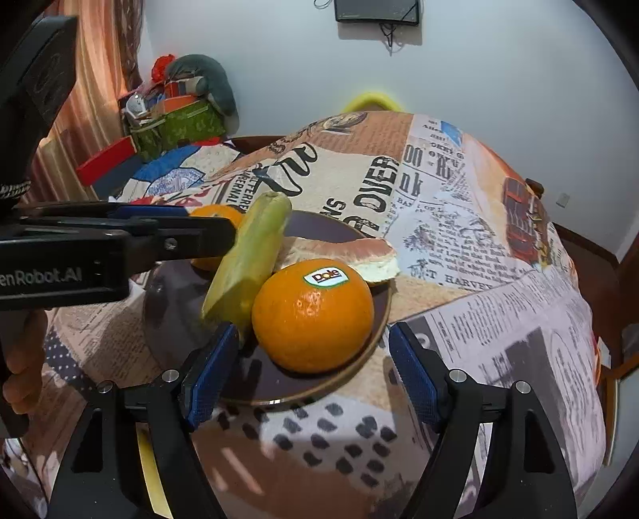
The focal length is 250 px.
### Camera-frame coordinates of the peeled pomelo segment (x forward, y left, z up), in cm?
(17.6, -4.3, 0.6)

